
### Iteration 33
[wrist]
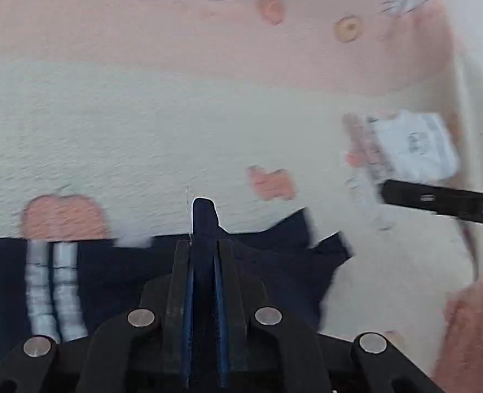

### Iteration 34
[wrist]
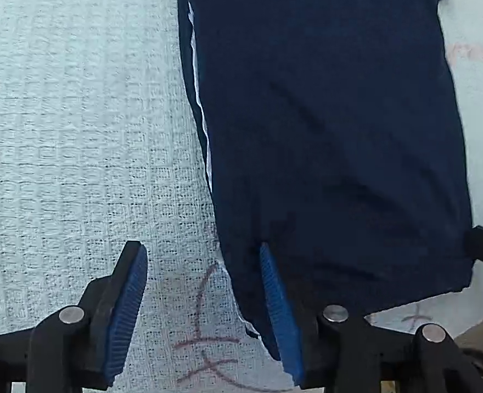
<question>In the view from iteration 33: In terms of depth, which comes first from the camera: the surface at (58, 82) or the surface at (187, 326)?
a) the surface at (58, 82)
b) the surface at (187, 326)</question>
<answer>b</answer>
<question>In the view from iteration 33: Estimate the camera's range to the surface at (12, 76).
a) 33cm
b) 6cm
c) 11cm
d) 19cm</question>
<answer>d</answer>
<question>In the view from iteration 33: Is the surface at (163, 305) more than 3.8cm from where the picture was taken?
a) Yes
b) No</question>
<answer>a</answer>
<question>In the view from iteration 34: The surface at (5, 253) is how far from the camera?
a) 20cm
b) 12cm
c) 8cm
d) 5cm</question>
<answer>b</answer>
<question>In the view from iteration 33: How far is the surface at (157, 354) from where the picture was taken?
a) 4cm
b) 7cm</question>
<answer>b</answer>
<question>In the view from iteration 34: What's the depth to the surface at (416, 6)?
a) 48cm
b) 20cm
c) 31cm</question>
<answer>b</answer>
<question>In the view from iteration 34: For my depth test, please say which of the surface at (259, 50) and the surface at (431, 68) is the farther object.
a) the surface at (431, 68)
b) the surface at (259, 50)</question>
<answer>a</answer>
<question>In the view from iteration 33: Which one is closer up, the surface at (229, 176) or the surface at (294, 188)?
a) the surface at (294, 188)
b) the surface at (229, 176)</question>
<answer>b</answer>
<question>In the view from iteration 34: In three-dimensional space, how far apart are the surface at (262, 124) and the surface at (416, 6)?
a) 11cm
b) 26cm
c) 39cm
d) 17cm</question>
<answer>d</answer>
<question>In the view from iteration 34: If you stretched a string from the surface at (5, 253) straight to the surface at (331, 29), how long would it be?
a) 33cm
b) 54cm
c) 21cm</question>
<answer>c</answer>
